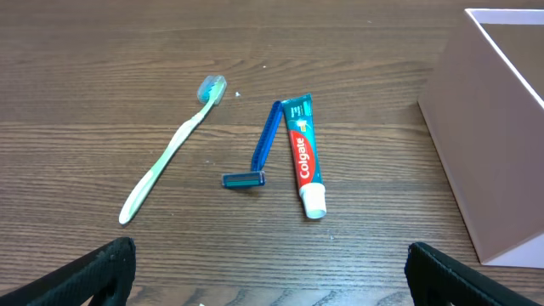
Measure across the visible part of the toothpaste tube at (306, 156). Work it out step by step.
Real size ≈ 2.2 cm
Endpoints: (293, 159), (317, 155)
Size in the image = √((317 − 293)² + (159 − 155)²) = 24 px
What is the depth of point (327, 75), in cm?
34.8
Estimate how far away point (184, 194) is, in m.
0.243
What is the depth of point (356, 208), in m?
0.232
